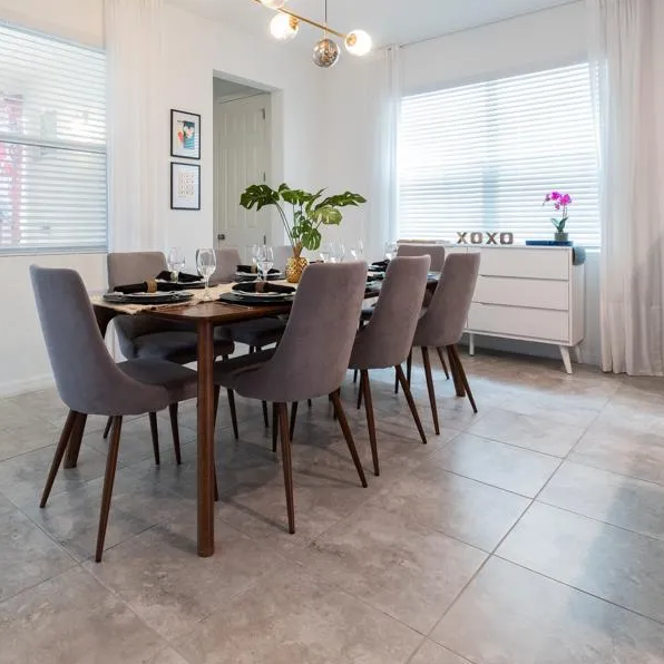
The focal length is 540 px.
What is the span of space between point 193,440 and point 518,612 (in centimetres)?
167

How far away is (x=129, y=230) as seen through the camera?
3.86 m

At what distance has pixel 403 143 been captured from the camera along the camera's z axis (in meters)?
5.04

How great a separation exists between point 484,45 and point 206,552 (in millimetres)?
4426

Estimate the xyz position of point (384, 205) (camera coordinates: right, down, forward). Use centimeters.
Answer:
(49, -118, 506)

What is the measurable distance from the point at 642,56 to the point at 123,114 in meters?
3.56

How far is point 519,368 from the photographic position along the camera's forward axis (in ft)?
13.5

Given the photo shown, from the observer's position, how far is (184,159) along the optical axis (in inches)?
169

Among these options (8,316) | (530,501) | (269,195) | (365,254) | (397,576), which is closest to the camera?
(397,576)

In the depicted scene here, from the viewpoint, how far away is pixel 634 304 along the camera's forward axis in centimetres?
388

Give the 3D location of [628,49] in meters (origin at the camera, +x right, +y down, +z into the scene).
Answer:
(2.02, -1.92, 3.69)

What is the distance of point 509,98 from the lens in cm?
443

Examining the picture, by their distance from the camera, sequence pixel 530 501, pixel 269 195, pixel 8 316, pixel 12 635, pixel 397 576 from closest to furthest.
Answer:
pixel 12 635, pixel 397 576, pixel 530 501, pixel 269 195, pixel 8 316

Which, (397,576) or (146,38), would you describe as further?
(146,38)

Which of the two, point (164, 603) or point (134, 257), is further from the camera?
point (134, 257)

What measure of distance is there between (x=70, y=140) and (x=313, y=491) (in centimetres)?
296

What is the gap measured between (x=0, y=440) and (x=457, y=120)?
4144 mm

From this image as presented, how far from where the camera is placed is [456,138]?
475 cm

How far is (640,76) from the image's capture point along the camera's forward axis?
12.1 ft

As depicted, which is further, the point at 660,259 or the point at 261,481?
the point at 660,259

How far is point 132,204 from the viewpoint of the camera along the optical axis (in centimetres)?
384

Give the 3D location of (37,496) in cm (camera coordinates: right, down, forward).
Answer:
(-110, 61, 204)

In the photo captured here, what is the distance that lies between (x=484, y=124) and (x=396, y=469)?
3.42m
